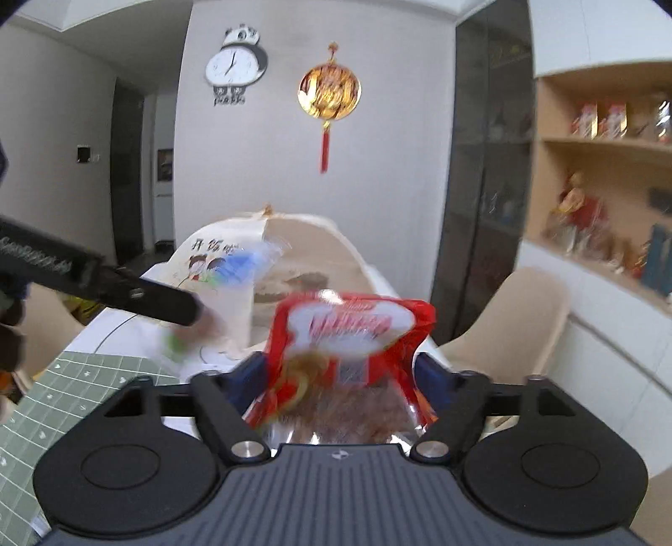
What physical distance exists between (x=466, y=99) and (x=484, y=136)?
0.34 meters

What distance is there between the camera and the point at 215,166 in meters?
1.77

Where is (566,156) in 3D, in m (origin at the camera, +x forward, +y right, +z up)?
(1.080, 1.049, 0.586)

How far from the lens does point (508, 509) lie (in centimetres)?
3.6

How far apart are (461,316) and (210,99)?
2076mm

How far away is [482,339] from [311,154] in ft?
4.73

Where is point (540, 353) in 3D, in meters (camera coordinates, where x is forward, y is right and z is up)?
(0.858, 0.658, -0.230)

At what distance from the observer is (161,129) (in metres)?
3.31

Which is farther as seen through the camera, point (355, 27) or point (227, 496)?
point (355, 27)

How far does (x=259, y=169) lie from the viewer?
1818 millimetres

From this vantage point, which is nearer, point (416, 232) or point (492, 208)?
point (492, 208)

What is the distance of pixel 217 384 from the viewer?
0.09 meters

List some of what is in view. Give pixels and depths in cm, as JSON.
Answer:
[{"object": "beige chair", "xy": [504, 324], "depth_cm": 105.8}, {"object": "red snack bag", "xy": [349, 336], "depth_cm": 13.0}]

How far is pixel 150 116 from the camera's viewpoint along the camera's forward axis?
3.12 m

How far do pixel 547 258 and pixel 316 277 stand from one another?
94.2 centimetres

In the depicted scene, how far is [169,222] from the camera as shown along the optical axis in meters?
3.76

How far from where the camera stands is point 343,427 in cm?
10.9

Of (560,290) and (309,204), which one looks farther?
(309,204)
